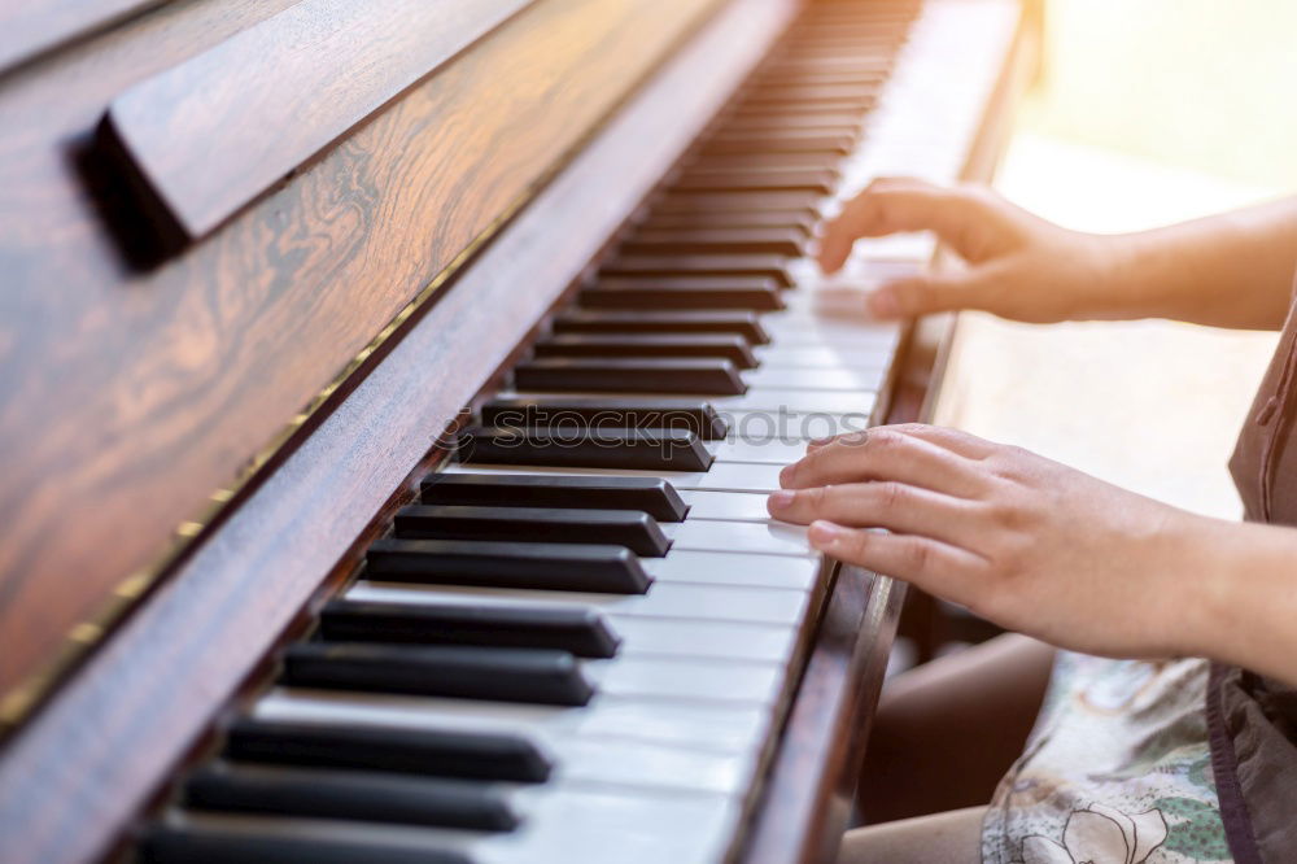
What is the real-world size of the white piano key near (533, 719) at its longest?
About 0.146 m

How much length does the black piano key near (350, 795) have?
About 0.090 m

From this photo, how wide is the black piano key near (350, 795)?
About 0.013 m

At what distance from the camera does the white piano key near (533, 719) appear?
About 0.519 m

